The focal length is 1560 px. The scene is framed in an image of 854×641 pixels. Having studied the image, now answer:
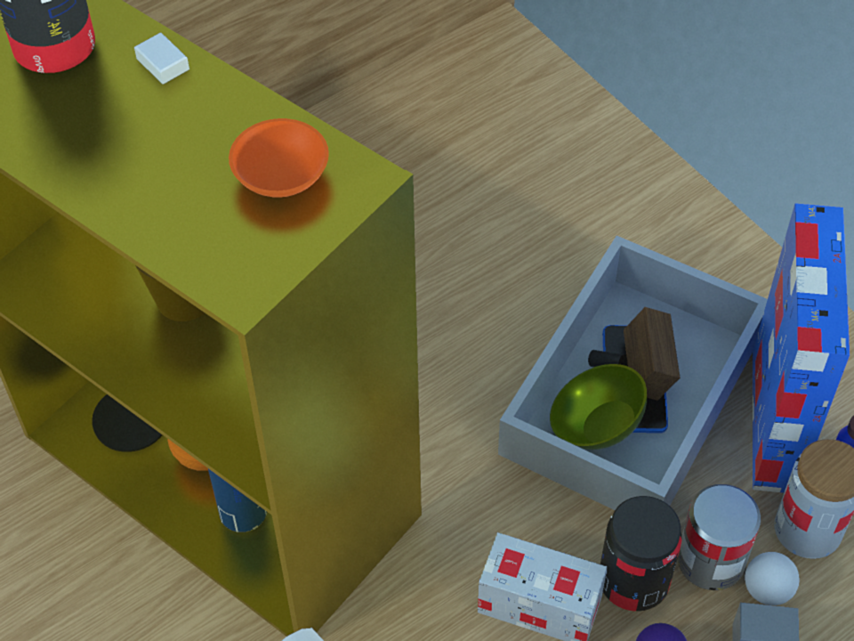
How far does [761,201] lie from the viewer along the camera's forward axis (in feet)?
9.312

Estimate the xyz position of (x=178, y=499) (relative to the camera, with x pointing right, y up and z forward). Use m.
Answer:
(-0.280, -0.202, 1.752)

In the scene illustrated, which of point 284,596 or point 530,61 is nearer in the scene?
point 284,596

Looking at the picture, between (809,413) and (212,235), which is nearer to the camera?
(212,235)

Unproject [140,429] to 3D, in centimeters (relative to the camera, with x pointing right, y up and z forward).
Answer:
(-33.2, -12.6, 180.2)

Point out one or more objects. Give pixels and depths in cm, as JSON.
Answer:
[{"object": "bowl", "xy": [278, 157], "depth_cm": 128.1}]

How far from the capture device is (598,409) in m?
1.814

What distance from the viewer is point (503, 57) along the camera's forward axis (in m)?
2.162

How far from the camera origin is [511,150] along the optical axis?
6.768 ft

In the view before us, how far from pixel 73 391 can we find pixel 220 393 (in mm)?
402

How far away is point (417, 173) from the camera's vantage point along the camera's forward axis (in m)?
2.041

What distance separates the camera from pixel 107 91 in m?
1.332

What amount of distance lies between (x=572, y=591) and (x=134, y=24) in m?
0.717

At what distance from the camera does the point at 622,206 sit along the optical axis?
78.94 inches

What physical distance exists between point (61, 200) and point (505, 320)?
2.484 ft

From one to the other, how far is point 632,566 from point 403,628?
0.853ft

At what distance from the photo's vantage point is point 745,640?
1600mm
